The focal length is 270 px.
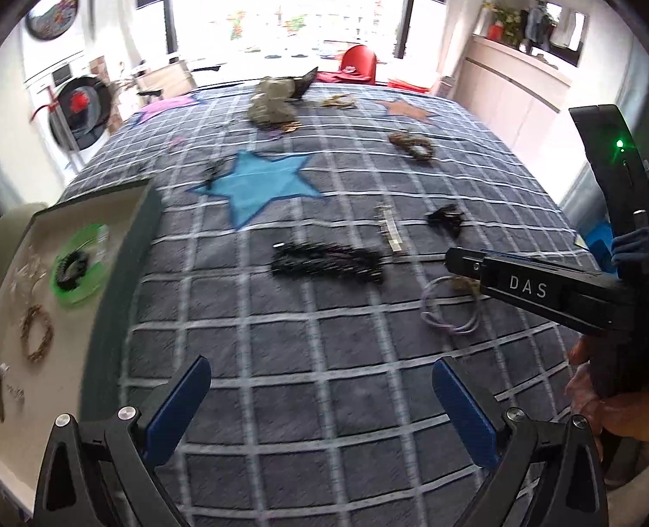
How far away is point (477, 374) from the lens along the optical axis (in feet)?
0.478

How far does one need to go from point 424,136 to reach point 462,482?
0.413 metres

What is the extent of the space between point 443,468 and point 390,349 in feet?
0.279

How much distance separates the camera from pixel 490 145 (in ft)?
1.266

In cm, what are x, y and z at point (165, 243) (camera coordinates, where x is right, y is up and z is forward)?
(-13.2, 1.8, 19.2)

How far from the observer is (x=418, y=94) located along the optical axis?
1.668 ft

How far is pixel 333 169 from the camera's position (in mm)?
264

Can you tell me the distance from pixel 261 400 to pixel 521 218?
332 millimetres

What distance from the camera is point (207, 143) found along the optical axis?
0.295 meters

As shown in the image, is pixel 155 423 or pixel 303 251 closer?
pixel 155 423

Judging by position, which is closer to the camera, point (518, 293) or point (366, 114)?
point (518, 293)

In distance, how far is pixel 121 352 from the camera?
132 millimetres

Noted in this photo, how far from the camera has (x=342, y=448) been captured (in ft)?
0.386

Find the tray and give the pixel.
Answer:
(3, 322)

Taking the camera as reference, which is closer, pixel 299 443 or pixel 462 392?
pixel 462 392

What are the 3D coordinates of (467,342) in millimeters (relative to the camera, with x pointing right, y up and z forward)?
(100, -53, 160)

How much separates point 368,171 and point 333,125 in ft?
0.395

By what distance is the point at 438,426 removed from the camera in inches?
4.94
